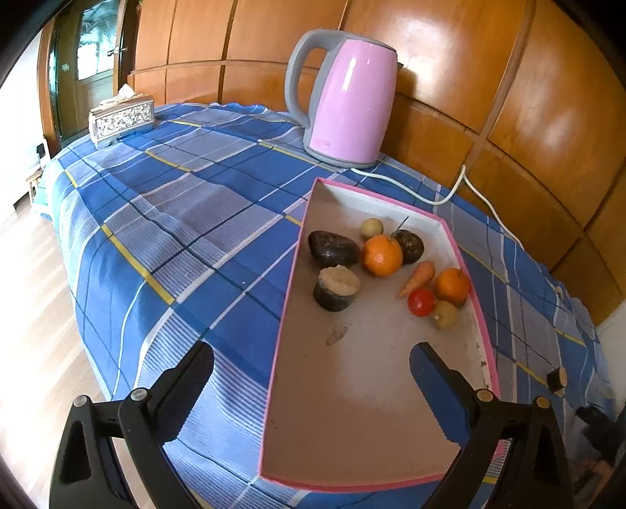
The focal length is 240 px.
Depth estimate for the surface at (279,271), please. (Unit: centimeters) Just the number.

21.6

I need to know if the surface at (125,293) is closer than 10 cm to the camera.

no

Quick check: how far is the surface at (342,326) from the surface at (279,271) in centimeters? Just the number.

7.4

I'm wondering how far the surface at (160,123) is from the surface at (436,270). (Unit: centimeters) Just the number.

72.3

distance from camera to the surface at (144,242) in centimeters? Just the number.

20.3

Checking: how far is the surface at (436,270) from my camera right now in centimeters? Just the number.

26.5

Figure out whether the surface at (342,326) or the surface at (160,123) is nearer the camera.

surface at (342,326)

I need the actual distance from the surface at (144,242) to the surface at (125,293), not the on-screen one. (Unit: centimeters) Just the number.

6.0

